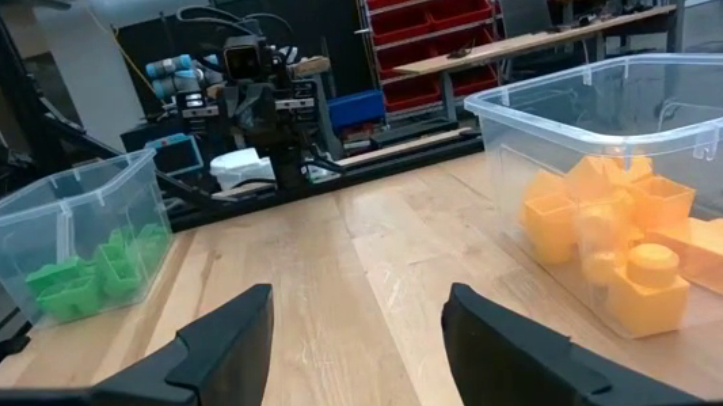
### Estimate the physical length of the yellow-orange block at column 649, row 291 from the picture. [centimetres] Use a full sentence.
The overall length of the yellow-orange block at column 649, row 291 works out to 6.5 cm.

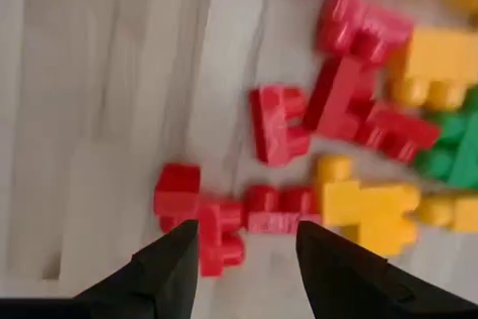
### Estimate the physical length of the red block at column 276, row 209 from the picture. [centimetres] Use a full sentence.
The overall length of the red block at column 276, row 209 works out to 6.0 cm.

